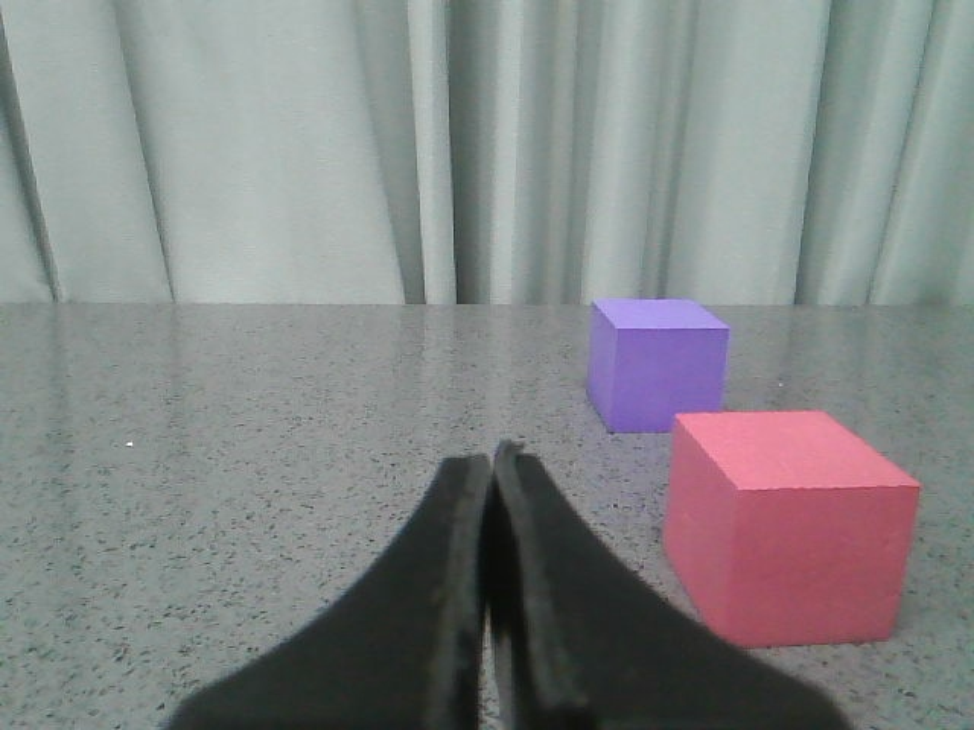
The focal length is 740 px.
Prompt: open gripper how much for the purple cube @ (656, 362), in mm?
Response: Close to 81 mm.

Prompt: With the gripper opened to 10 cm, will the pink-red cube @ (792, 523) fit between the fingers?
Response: yes

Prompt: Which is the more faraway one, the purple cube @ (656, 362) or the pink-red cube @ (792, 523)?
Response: The purple cube is farther.

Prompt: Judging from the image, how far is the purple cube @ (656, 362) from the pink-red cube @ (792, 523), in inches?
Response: Best guess: 6.6 in.

